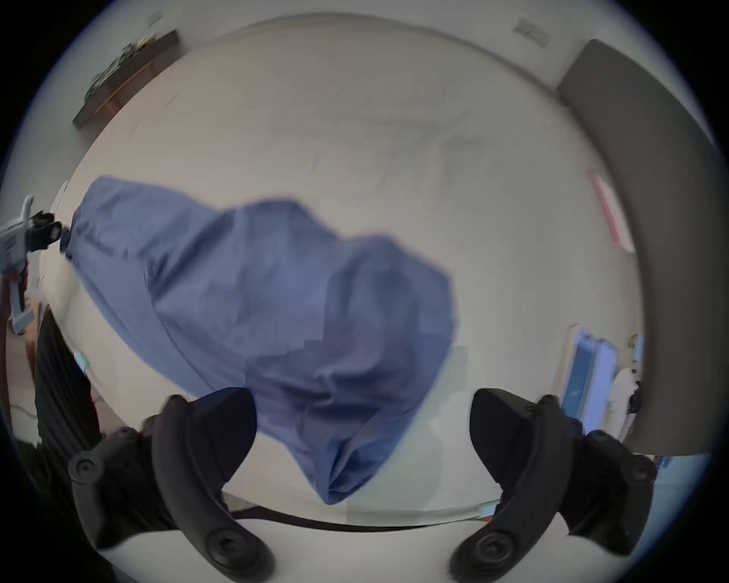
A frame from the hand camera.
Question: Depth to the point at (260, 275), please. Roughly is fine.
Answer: 17 cm from the camera.

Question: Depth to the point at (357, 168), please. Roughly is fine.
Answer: 19 cm from the camera.

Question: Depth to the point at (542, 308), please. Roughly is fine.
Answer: 19 cm from the camera.

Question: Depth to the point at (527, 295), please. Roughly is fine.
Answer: 19 cm from the camera.

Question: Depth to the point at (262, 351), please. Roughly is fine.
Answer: 16 cm from the camera.

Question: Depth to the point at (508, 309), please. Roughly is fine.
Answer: 18 cm from the camera.

